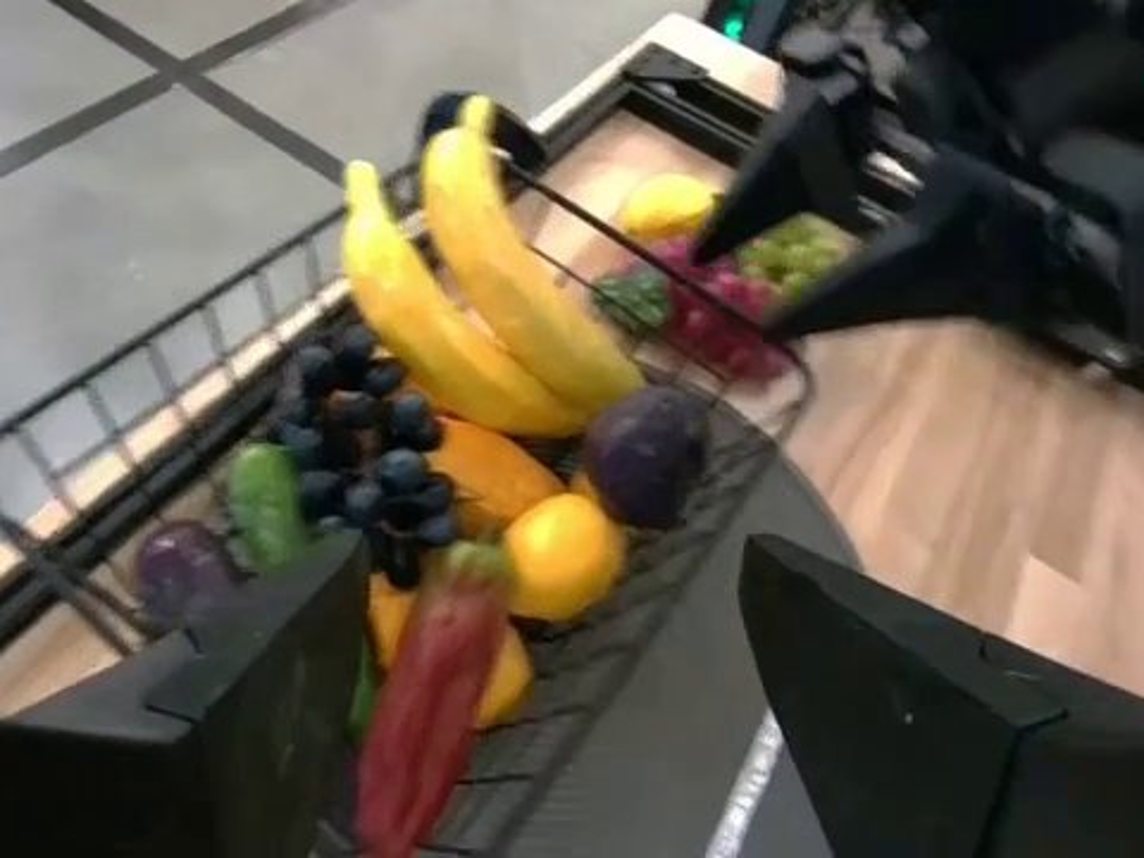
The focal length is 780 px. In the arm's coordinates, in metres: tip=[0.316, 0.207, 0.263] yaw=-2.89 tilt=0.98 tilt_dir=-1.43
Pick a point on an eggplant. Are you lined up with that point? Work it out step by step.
Eggplant: pixel (647, 437)
Going straight down, the gripper lands at: (443, 825)
Gap right in the image ≈ 0.077 m
Gap up in the image ≈ 0.143 m
Image right, in the arm's axes = (cos(yaw), sin(yaw)) = (cos(-2.89), sin(-2.89)) = (-0.969, -0.249)
Image up, in the arm's axes = (-sin(yaw), cos(yaw)) = (0.249, -0.969)
Move = gap right * image right + gap up * image up = 0.077 * (-0.969, -0.249) + 0.143 * (0.249, -0.969) = (-0.039, -0.158) m
Goal = tip + move = (0.316, 0.207) + (-0.039, -0.158) = (0.277, 0.049) m
Distance to move = sqrt((-0.039)^2 + (-0.158)^2) = 0.163 m
Lined up (within 0.02 m)? 0.163 >= 0.02, so no
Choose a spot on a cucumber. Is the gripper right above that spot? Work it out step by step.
Cucumber: pixel (265, 480)
Going straight down, the gripper lands at: (443, 825)
Gap right in the image ≈ -0.084 m
Gap up in the image ≈ 0.129 m
Image right, in the arm's axes = (cos(yaw), sin(yaw)) = (cos(-2.89), sin(-2.89)) = (-0.969, -0.249)
Image up, in the arm's axes = (-sin(yaw), cos(yaw)) = (0.249, -0.969)
Move = gap right * image right + gap up * image up = -0.084 * (-0.969, -0.249) + 0.129 * (0.249, -0.969) = (0.114, -0.104) m
Goal = tip + move = (0.316, 0.207) + (0.114, -0.104) = (0.430, 0.103) m
Distance to move = sqrt(0.114^2 + (-0.104)^2) = 0.154 m
Lined up (within 0.02 m)? 0.154 >= 0.02, so no
